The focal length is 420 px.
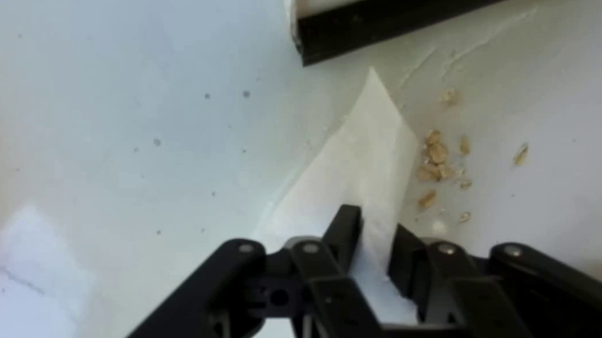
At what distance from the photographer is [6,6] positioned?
0.418 ft

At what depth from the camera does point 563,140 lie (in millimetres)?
210

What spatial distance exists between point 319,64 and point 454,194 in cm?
9.2

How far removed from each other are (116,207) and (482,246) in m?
0.17

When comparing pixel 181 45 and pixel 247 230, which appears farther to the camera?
pixel 247 230

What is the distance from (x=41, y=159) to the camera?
0.14 meters

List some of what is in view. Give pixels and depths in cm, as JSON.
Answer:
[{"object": "thin white sheet", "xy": [347, 166], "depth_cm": 16.7}]

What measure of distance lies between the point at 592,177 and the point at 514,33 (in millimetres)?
96

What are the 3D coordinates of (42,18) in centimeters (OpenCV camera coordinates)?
(-8.1, -4.8, 13.1)

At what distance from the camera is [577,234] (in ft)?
0.77

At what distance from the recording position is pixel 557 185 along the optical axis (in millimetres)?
219

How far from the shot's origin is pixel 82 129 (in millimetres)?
145

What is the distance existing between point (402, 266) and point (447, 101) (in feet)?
0.28

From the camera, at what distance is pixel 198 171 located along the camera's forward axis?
0.16m

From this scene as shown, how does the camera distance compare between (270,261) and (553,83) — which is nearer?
(270,261)

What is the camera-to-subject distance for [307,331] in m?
0.11

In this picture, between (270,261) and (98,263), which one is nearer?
(270,261)

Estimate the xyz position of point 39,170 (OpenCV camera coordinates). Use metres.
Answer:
(-0.092, 0.001, 0.145)
